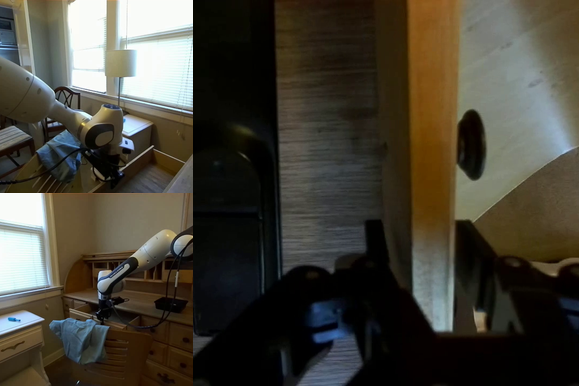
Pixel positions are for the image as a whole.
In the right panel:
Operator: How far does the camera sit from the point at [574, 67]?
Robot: Roughly 40.9 centimetres.
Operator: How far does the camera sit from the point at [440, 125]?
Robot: Roughly 11.0 centimetres.
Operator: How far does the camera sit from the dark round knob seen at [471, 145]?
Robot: Roughly 16.3 centimetres.
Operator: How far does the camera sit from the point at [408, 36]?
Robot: Roughly 10.1 centimetres.
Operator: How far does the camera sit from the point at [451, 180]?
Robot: Roughly 11.7 centimetres.
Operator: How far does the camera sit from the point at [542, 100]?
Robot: Roughly 42.7 centimetres.
